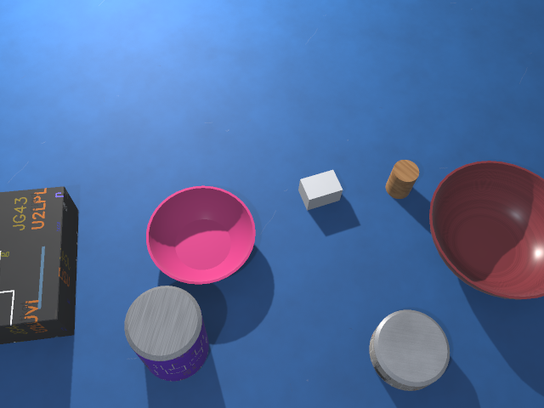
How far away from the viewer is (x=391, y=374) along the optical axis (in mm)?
583

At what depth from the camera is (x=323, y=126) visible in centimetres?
77.7

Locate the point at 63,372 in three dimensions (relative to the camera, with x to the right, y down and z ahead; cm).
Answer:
(-23.0, 18.6, 60.4)

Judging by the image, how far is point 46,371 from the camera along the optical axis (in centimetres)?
60.4

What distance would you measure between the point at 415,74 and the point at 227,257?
0.415 metres

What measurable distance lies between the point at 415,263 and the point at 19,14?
70.6cm

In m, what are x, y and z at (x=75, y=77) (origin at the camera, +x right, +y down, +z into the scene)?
(-0.287, -0.184, 0.800)

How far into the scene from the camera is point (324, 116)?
30.92 inches

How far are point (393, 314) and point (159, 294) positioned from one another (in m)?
0.263

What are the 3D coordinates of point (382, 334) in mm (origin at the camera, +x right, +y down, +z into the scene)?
(123, 145, 601)

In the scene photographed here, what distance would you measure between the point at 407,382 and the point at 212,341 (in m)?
0.221

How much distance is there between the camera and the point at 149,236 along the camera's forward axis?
646 millimetres

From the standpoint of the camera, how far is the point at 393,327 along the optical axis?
0.605m

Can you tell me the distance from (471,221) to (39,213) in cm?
53.3

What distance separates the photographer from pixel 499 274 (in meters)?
0.674

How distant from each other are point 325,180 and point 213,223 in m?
0.154

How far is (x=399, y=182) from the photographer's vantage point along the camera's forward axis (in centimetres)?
69.1

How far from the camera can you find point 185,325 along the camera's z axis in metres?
0.523
